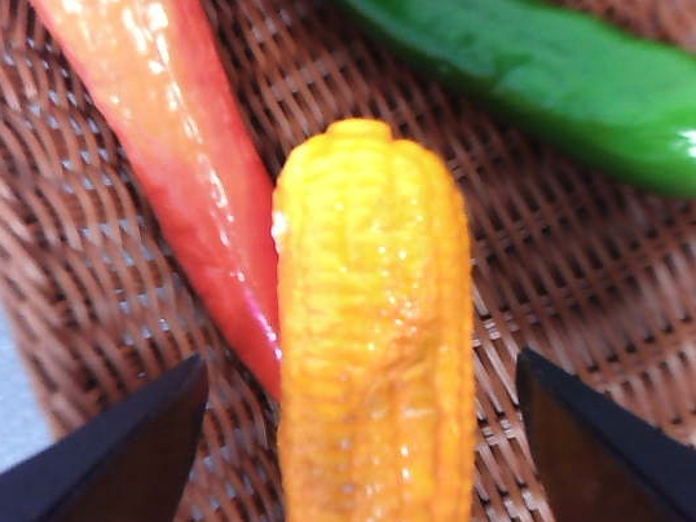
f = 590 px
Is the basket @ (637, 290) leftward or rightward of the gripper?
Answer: Right.
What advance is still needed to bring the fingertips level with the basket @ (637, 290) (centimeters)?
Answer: Approximately 4 centimeters.
